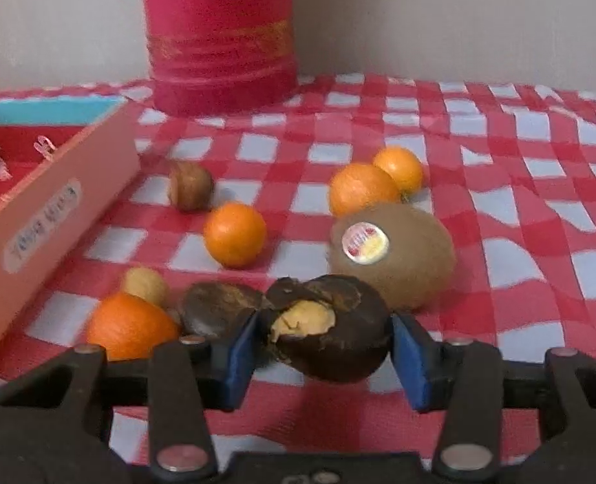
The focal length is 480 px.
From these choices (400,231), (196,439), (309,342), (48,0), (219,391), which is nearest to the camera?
(196,439)

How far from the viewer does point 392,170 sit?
0.278 m

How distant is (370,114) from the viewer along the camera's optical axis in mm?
393

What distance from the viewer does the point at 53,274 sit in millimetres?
248

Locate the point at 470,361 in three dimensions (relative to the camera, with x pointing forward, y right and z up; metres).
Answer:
(0.084, 0.032, -0.023)

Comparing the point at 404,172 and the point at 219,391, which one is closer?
the point at 219,391

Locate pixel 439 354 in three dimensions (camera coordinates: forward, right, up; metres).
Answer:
(0.096, 0.029, -0.024)

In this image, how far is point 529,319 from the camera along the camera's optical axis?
0.195 m

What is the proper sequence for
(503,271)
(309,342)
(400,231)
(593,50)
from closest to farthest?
1. (309,342)
2. (400,231)
3. (503,271)
4. (593,50)

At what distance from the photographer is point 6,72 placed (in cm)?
59.2

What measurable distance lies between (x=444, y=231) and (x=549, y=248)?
0.083m

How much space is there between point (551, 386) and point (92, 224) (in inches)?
10.71

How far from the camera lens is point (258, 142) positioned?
1.194 ft

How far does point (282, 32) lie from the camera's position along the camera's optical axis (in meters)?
0.409

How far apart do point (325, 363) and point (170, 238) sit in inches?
6.84

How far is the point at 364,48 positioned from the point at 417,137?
0.678ft

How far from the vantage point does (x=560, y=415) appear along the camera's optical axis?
0.222 feet

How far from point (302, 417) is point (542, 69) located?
480 millimetres

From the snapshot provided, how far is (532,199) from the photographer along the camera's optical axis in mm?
275

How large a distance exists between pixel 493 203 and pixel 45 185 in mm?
259

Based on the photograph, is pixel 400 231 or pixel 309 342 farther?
pixel 400 231

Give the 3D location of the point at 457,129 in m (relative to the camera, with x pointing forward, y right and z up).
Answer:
(0.361, 0.126, 0.089)

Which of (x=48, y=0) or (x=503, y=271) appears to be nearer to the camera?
(x=503, y=271)
